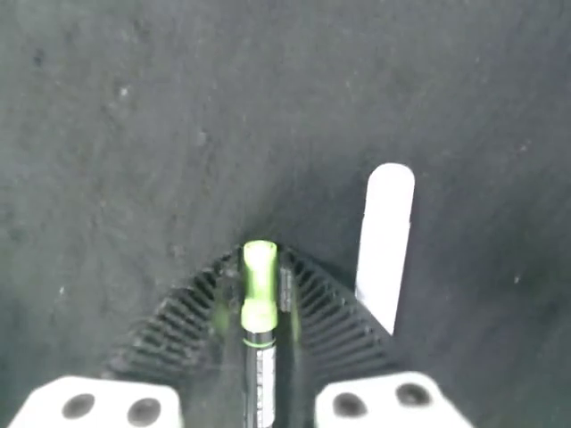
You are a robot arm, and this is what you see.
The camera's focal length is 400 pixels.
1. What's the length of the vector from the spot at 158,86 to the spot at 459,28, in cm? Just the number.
8.0
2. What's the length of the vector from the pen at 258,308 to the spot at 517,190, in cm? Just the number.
8.2
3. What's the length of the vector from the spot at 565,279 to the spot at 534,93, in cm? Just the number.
5.8
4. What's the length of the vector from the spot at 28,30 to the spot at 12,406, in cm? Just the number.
13.0
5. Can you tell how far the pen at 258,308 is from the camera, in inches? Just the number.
4.7
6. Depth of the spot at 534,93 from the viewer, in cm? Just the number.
10.8
